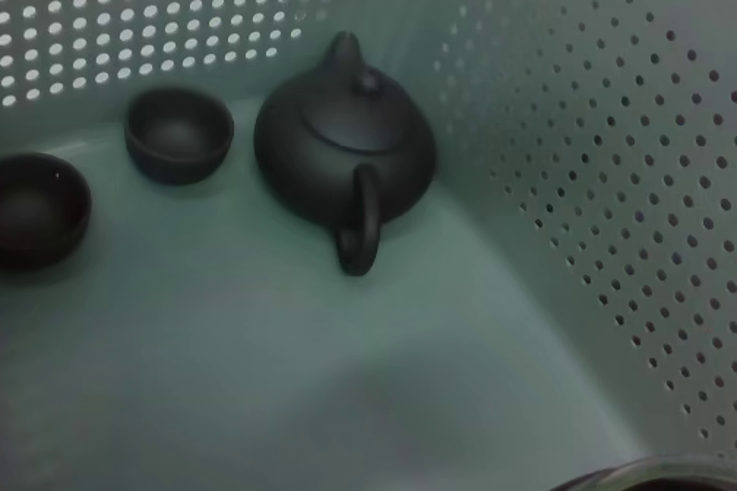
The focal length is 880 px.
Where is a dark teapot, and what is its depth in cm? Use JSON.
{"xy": [345, 142], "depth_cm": 39.0}
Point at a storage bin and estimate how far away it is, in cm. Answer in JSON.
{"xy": [192, 382], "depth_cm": 35.1}
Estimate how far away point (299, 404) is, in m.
0.35
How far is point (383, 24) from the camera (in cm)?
43.0
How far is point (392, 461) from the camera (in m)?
0.34
